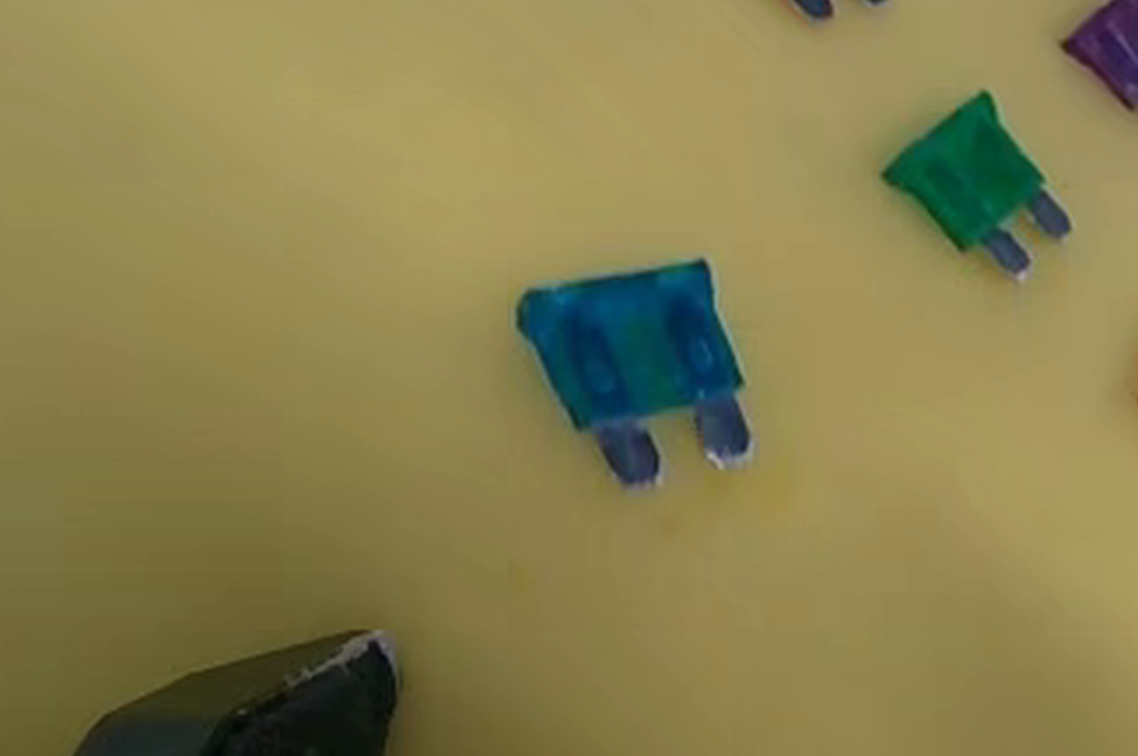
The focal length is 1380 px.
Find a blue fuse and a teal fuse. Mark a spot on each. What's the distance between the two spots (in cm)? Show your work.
Blue fuse: at (635, 344), depth: about 12.2 cm
Teal fuse: at (968, 173), depth: about 15.3 cm
Gap in the image plane: about 4.2 cm
Depth gap = 15.3 - 12.2 = 3.1 cm
Total distance = sqrt(gap in the image plane^2 + depth gap^2) = sqrt(4.2^2 + 3.1^2) = 5.2 cm
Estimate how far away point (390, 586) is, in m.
0.11
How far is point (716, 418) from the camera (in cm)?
12.5
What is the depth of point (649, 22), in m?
0.15
